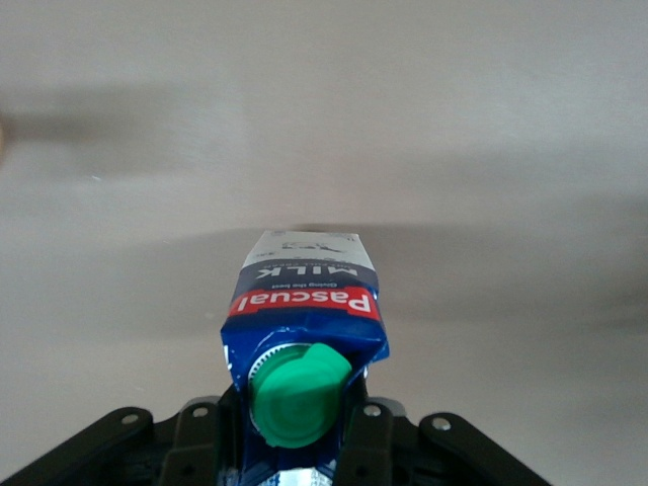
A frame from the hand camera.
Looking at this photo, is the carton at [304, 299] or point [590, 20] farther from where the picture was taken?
Point [590, 20] is further.
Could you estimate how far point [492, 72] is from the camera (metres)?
The camera is 0.331m from point [492, 72].
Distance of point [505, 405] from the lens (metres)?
Somewhere near 0.409m.
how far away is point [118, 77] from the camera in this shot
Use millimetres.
329mm or so.
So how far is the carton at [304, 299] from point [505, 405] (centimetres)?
About 35.4cm apart.
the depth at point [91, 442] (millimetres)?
Maybe 101mm.
